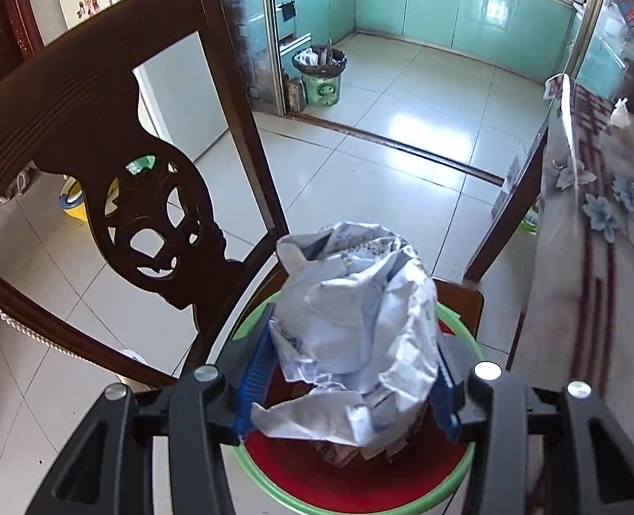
Give me the direct distance from pixel x=549, y=155 to pixel x=489, y=193. Report lengths in m. Around 0.99 metres, point to point.
Which is more close to camera, pixel x=585, y=334 or pixel x=549, y=155? That's pixel x=585, y=334.
how far away is pixel x=456, y=30 from the camera in this shot
Report lengths in m. Roughly 1.83 metres.
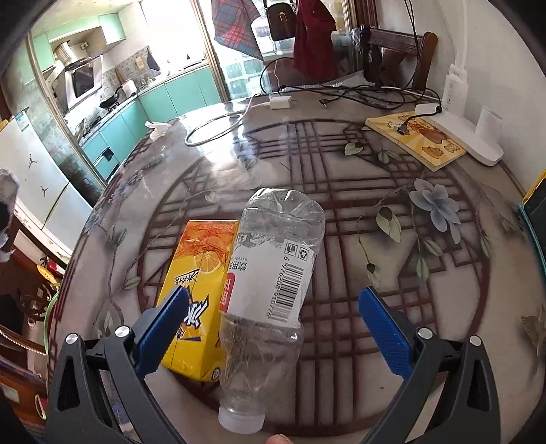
Give me the direct distance from pixel x=252, y=224 to pixel x=308, y=85. Report lengths in m. Around 0.93 metres, point to point.
Which is more close to camera, pixel x=386, y=94 or pixel x=252, y=224? That's pixel x=252, y=224.
how far away is pixel x=308, y=85 from the camera in this shot
Report lengths in m. Roughly 0.77 metres.
